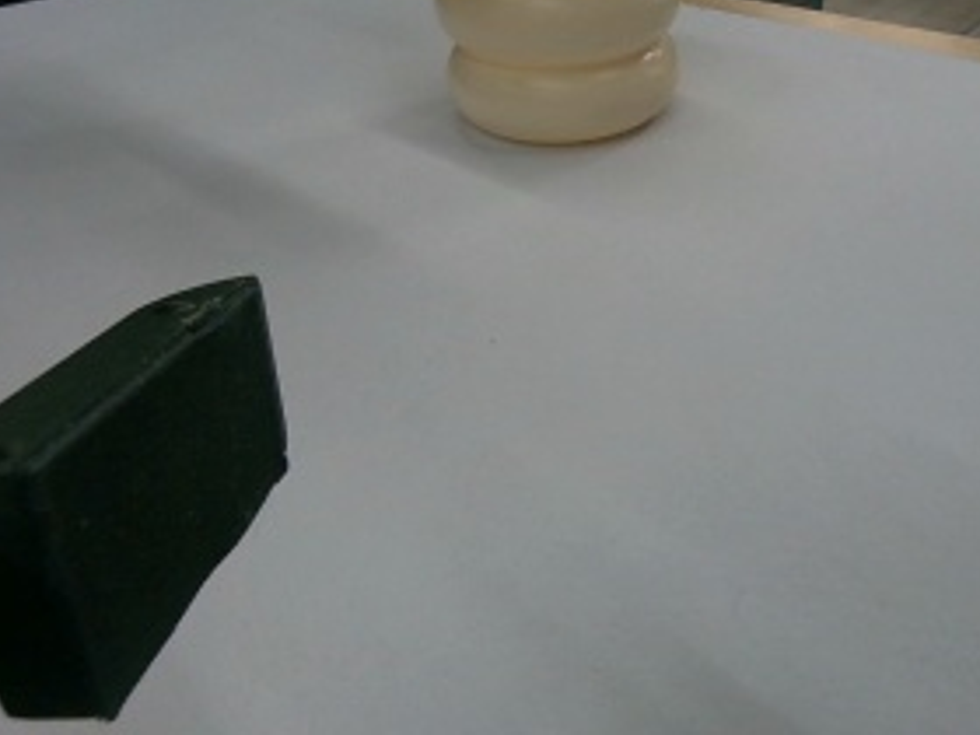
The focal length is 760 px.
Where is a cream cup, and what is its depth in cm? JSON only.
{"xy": [565, 8], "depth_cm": 28.6}
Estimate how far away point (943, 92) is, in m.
0.355
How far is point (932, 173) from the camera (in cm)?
29.3
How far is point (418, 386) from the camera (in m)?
0.206
